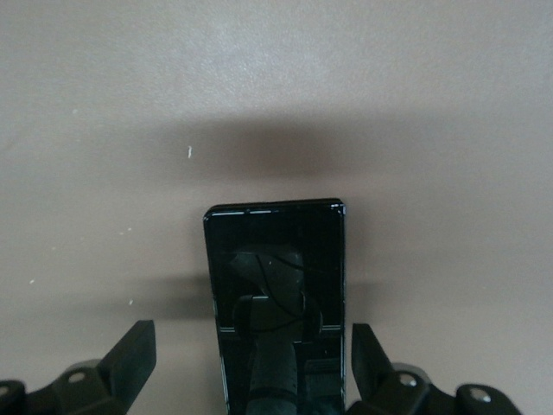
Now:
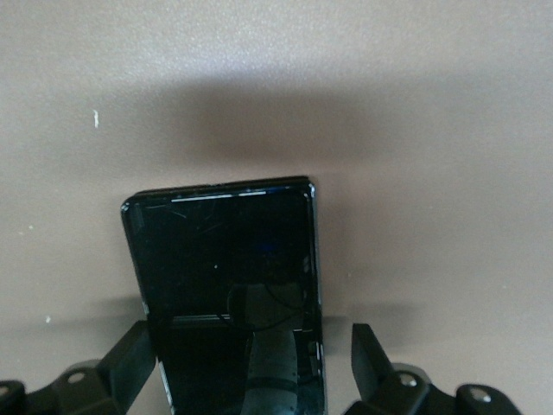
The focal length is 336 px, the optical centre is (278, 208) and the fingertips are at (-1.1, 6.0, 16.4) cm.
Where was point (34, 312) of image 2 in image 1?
[120, 295]
